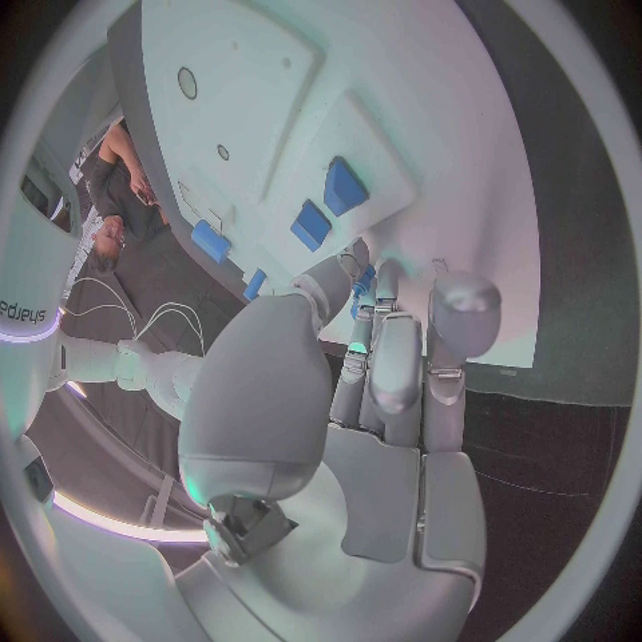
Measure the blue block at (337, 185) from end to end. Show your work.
Physical size: about 1.8 cm
Edge pixels: (327, 171), (352, 206)
Apparent size = sqrt((352 - 327)^2 + (206 - 171)^2) = 43 px
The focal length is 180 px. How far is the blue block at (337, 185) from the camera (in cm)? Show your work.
Depth = focal length * physical size / apparent size = 180 * 1.8 / 43 = 7.5 cm
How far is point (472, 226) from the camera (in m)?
0.067
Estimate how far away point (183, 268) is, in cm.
108.5
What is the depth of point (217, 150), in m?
0.103
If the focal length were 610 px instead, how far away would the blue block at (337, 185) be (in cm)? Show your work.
Depth = focal length * physical size / apparent size = 610 * 1.8 / 43 = 25.5 cm
